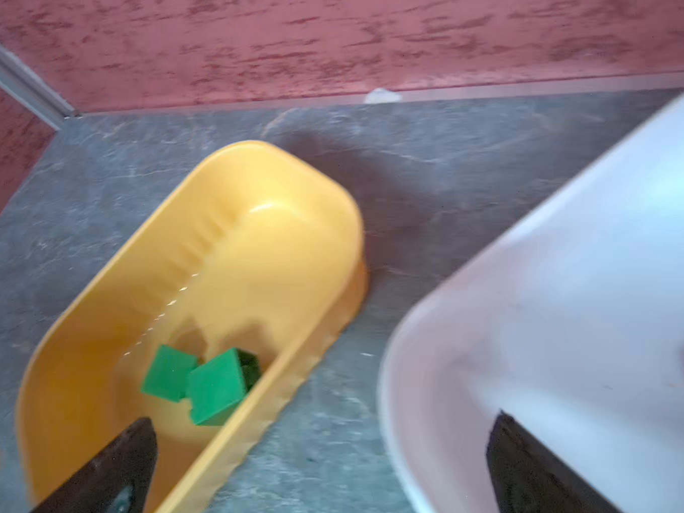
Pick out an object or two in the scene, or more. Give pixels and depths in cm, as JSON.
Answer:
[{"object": "white container", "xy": [624, 266], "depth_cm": 19.8}]

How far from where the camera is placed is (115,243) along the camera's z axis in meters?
0.356

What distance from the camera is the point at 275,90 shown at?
388 millimetres

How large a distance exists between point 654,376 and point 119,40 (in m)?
0.555

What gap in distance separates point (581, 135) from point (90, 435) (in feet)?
1.318

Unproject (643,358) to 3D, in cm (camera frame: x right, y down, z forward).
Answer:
(14.9, 4.7, 18.2)

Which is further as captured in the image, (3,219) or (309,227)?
(3,219)

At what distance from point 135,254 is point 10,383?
219 millimetres

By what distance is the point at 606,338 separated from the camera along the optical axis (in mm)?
189

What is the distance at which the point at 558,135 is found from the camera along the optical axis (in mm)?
252

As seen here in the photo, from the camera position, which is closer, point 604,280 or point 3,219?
point 604,280

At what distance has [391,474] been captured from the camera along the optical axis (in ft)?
0.648

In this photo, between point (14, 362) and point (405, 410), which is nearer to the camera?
point (405, 410)

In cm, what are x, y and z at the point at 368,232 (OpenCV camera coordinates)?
(1.9, -1.8, 26.7)

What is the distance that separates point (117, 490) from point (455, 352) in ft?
0.571

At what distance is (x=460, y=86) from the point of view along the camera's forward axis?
1.039 ft

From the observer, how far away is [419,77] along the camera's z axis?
325mm

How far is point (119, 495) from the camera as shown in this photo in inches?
3.13
